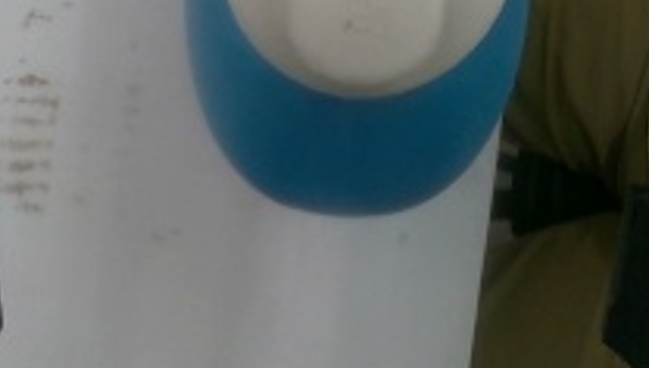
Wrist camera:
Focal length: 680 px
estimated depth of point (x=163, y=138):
34.0 cm
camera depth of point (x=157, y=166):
34.0 cm
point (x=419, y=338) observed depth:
34.8 cm
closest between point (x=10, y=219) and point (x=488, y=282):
point (x=10, y=219)
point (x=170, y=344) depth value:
34.2 cm
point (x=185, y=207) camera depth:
34.1 cm
